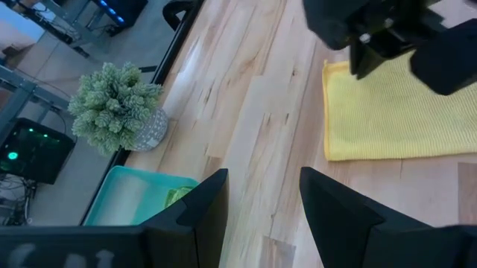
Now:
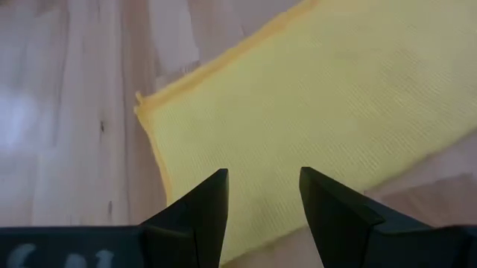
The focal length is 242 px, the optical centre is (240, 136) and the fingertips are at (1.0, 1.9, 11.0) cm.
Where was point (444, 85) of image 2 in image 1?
out of view
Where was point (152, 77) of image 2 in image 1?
[333, 54]
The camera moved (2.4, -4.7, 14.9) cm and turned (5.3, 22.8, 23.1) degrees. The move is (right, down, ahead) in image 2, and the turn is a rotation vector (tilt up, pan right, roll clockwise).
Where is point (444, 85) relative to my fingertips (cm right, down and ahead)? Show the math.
Same point in image 1: out of view, so can't triangulate
Depth by eye ≈ 13.9 cm
Right of the camera ≈ 11.9 cm
Down from the camera ≈ -2.9 cm
Offset = (right, down, depth) − fingertips = (11.9, -2.9, 13.9) − (1.0, 1.9, 11.0) = (10.9, -4.8, 2.9) cm
Between the fingers? no
